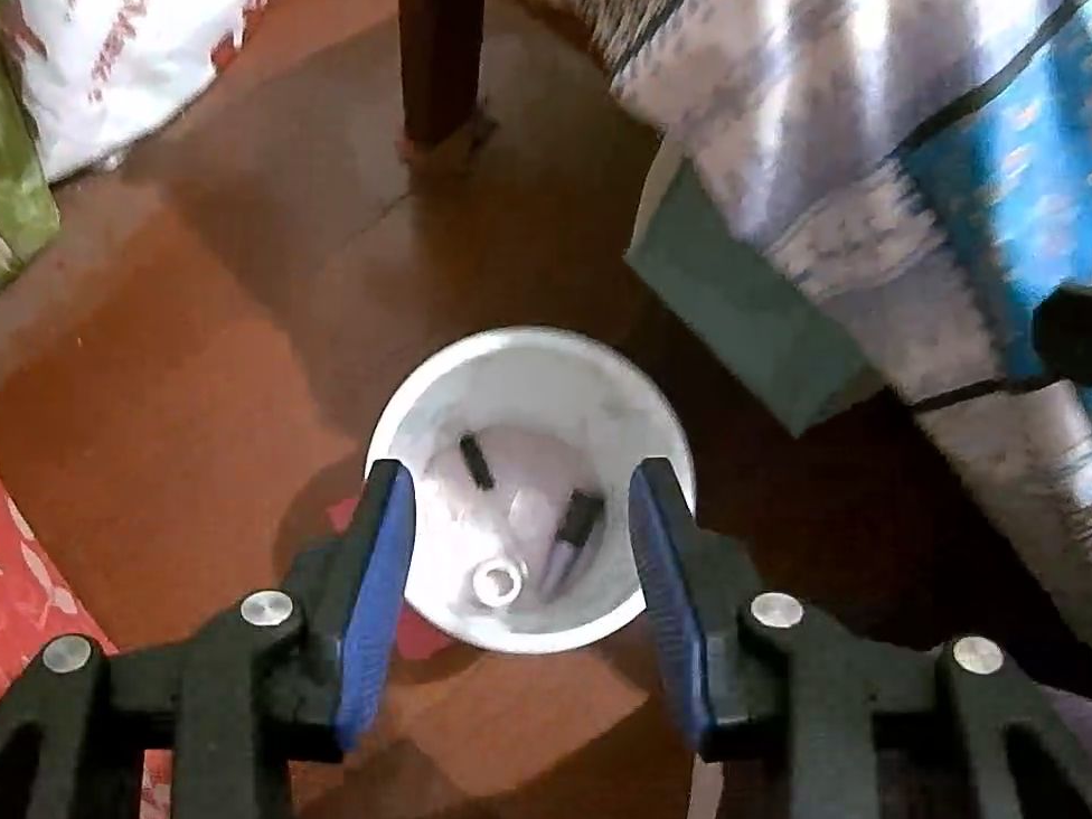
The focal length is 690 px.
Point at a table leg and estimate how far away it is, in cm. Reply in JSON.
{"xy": [438, 33], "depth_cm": 51.3}
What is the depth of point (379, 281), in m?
0.614
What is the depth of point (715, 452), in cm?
58.0
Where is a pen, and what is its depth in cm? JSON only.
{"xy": [574, 533], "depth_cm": 50.5}
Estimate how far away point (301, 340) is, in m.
0.583
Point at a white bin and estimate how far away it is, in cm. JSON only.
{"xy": [528, 487], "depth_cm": 51.5}
